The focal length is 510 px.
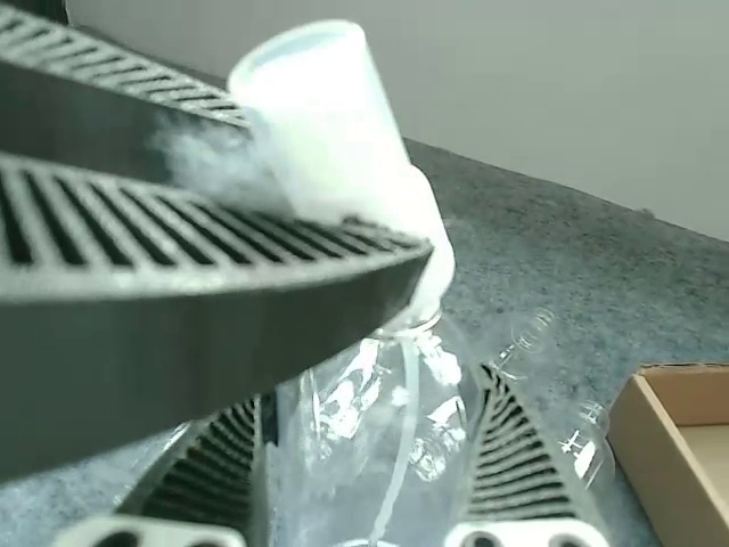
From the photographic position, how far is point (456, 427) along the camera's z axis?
0.103 metres

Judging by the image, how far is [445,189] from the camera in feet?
1.373

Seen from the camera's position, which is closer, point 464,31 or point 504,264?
point 504,264

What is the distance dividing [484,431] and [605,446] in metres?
0.176

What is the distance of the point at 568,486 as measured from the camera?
0.280 feet

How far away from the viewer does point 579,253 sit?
368 millimetres

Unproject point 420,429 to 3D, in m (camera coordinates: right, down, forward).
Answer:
(0.009, 0.031, 0.102)

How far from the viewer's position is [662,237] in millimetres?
395

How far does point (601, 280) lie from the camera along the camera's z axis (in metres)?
0.345

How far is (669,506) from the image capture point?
0.205 meters

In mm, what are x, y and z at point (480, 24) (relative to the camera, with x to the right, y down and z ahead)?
(82, -199, 412)

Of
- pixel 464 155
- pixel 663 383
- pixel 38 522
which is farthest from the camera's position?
pixel 464 155

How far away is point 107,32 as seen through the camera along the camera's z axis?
61.2 cm

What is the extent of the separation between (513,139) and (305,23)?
22.3 cm

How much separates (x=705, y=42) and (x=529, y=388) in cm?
27.1

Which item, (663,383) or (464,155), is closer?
(663,383)

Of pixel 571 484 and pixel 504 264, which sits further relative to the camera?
pixel 504 264

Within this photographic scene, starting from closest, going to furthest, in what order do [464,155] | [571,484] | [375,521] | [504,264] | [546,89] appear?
[571,484] → [375,521] → [504,264] → [546,89] → [464,155]

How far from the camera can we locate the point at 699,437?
25.3cm

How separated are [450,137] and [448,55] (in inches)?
2.75

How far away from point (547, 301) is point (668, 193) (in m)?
0.171

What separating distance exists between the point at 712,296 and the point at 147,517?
14.70 inches

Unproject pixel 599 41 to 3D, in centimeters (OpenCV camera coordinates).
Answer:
(16.2, -17.0, 37.8)
